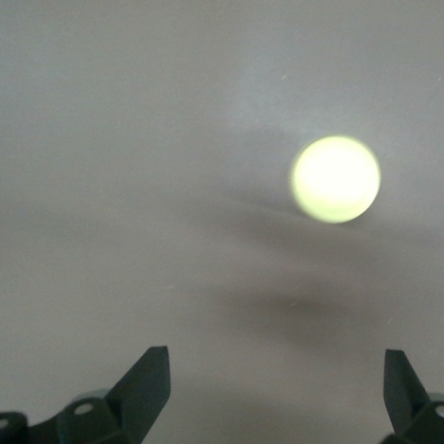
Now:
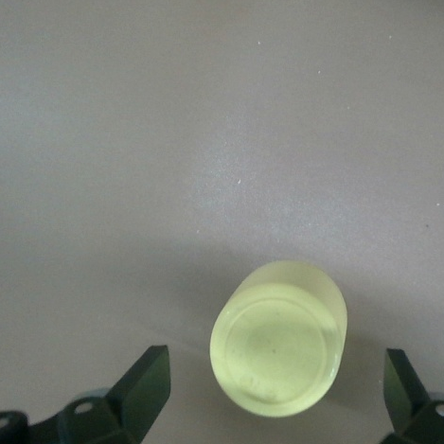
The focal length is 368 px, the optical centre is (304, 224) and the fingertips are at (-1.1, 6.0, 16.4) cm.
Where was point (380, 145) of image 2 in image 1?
[390, 35]
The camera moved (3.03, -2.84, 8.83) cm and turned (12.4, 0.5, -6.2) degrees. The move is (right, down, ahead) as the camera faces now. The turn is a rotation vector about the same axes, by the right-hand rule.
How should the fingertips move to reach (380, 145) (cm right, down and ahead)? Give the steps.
In image 1: (390, 35)
Lens distortion: small, but the shift is too small to rely on once the turn is undone
Estimated depth ≈ 24.1 cm
Right of the camera = (x − centre x) × depth ÷ focal length = (380 − 304) × 24.1 ÷ 368 = 5.0 cm
Down from the camera = (y − centre y) × depth ÷ focal length = (145 − 224) × 24.1 ÷ 368 = -5.2 cm
Offset = (right, down, depth) − fingertips = (5.0, -5.2, 24.1) − (-1.1, 6.0, 16.4) = (6.1, -11.2, 7.7) cm
Between the fingers? no
